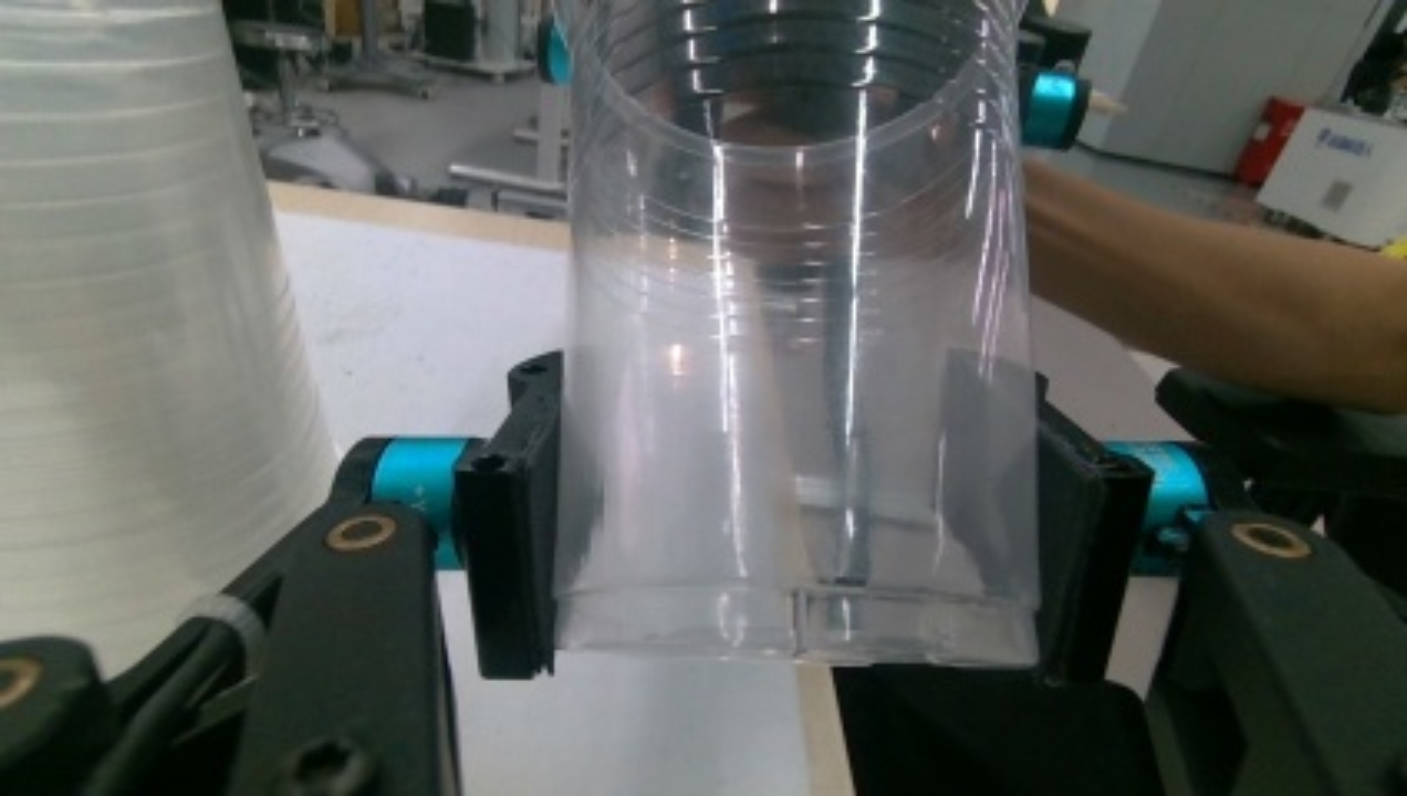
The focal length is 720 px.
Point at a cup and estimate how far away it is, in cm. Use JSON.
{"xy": [798, 333], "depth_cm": 7.8}
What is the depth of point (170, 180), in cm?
9.0
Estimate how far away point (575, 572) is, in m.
0.08
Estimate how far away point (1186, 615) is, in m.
0.07
